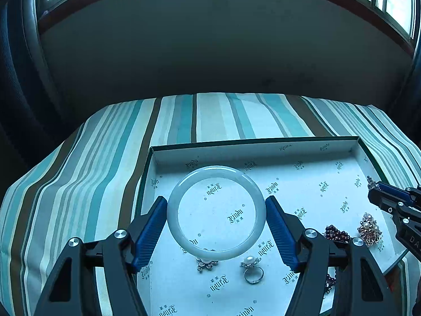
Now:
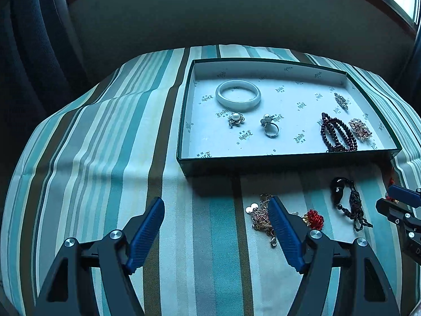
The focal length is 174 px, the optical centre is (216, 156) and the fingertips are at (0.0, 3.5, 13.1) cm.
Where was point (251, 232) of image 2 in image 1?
out of view
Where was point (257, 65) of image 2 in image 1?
[242, 148]
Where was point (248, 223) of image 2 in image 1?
out of view
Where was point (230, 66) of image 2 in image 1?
[203, 153]
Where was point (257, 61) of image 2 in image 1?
[242, 144]
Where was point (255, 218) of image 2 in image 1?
out of view
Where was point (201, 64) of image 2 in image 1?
[163, 152]
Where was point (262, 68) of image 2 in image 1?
[249, 151]
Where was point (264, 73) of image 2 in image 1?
[252, 157]
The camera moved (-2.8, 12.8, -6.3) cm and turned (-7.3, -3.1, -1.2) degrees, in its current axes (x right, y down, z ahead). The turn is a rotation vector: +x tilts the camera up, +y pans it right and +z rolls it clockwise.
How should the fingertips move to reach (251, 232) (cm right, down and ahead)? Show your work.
Same point in image 1: out of view, so can't triangulate
Depth ≈ 14.7 cm
Right of the camera ≈ 3.2 cm
Down from the camera ≈ 7.0 cm
Offset = (right, down, depth) − fingertips = (3.2, 7.0, 14.7) − (0.0, 3.5, 13.1) = (3.2, 3.5, 1.6) cm
If I closed now, would that point be between the fingertips? no
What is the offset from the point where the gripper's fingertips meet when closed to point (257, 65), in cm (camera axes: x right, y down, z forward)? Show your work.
Same point in image 1: (242, 148)
Lens distortion: too large to triangulate
Depth ≈ 27.6 cm
Right of the camera ≈ 7.4 cm
Down from the camera ≈ -16.3 cm
Offset = (right, down, depth) − fingertips = (7.4, -16.3, 27.6) − (0.0, 3.5, 13.1) = (7.4, -19.8, 14.5) cm
If I closed now, would that point be between the fingertips? no
